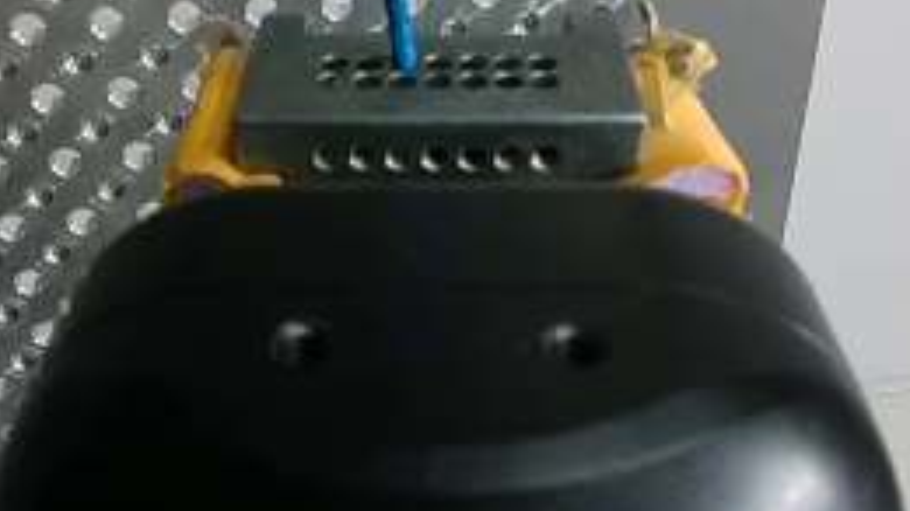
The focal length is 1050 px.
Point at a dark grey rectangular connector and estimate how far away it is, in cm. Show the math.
Location: (519, 106)
Edge pixels: (239, 100), (638, 96)
Apparent size = √((638 - 239)² + (100 - 96)²) = 399 px
Actual size ≈ 4.7 cm
Distance from the camera = focal length · actual size / apparent size = 1050 · 4.7 / 399 = 12.4 cm
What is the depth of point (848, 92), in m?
1.073
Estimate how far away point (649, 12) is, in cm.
27.8
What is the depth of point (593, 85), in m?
0.123
